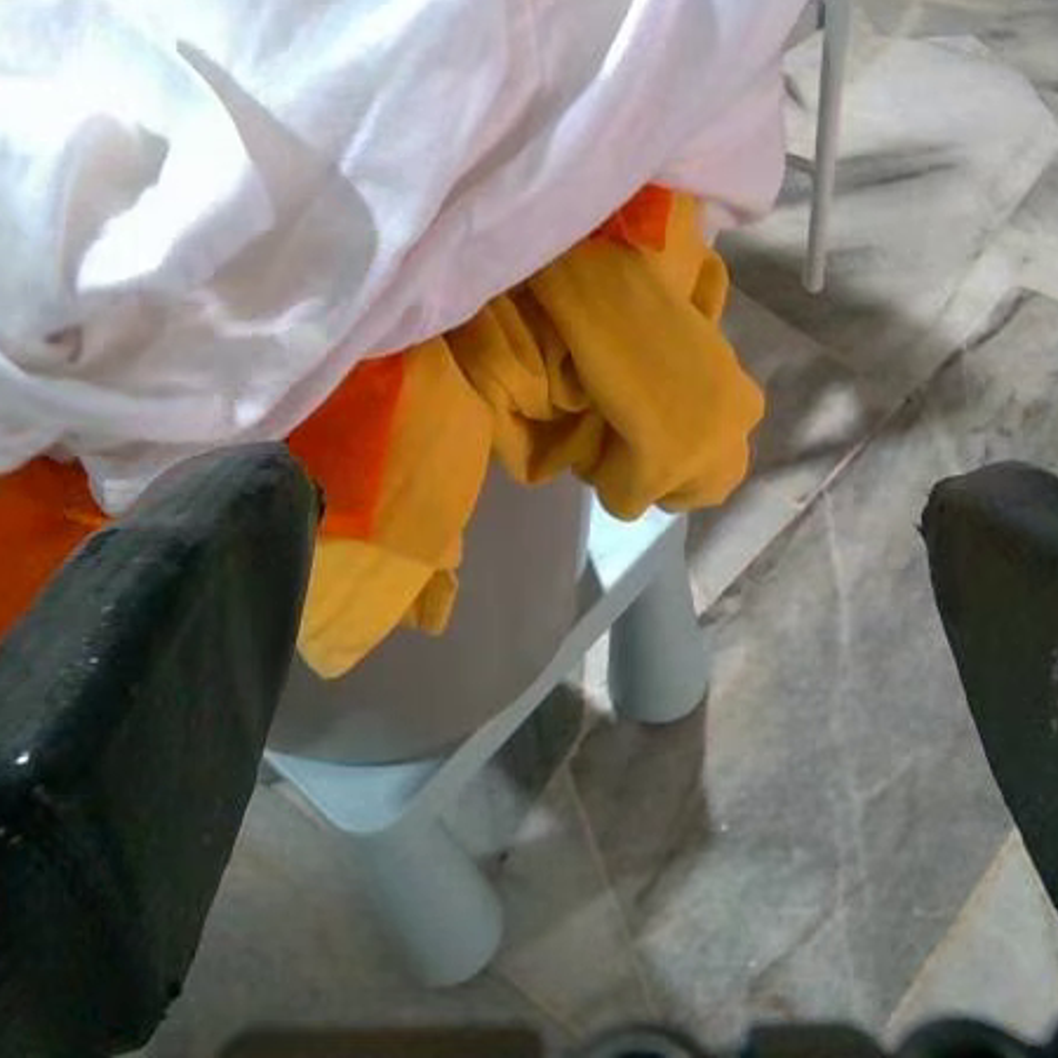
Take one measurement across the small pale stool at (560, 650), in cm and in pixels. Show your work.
Actual size ≈ 28.0 cm
Edges: (357, 854), (685, 526)
Apparent size = √((685 − 357)² + (854 − 526)²) = 464 px
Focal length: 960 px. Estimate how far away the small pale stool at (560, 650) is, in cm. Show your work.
Distance from the camera = focal length × actual size ÷ apparent size = 960 × 28.0 ÷ 464 = 57.9 cm
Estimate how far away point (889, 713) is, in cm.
82.3
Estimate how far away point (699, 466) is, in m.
0.270
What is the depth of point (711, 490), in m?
0.283
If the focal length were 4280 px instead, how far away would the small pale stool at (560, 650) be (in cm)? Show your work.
Distance from the camera = focal length × actual size ÷ apparent size = 4280 × 28.0 ÷ 464 = 258.3 cm
